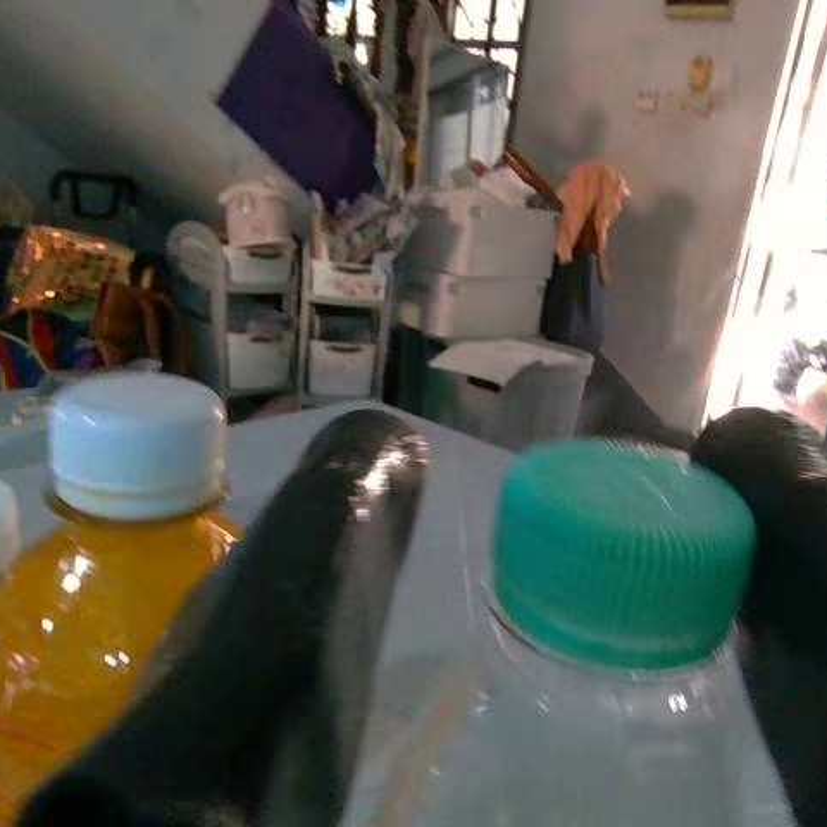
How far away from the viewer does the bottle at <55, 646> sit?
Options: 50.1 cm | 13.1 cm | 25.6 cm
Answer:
13.1 cm
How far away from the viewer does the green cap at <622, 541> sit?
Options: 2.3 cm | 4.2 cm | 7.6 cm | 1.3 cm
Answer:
7.6 cm
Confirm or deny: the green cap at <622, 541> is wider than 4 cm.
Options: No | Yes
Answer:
No
